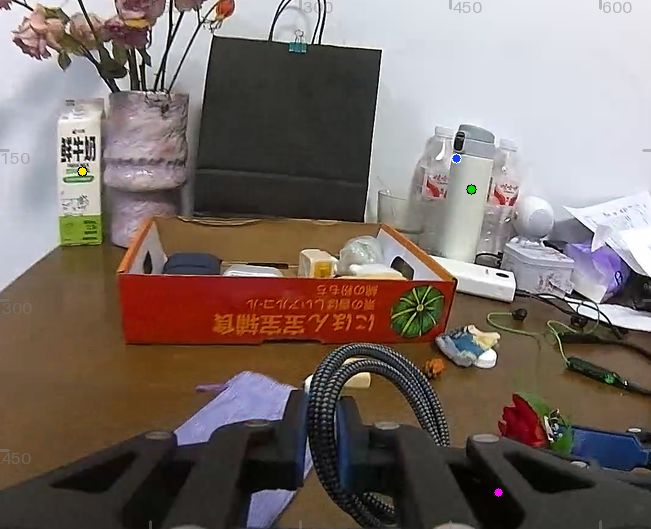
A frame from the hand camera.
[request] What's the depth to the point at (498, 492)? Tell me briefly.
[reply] Maybe 7.1 cm.
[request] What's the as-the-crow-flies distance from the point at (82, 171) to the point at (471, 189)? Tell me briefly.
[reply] Around 60.0 cm.
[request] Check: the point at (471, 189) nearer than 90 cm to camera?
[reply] yes
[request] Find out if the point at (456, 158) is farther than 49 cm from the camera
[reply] yes
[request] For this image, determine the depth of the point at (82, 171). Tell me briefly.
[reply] That's 62.9 cm.
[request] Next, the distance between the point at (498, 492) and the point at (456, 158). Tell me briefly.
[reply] roughly 64.7 cm
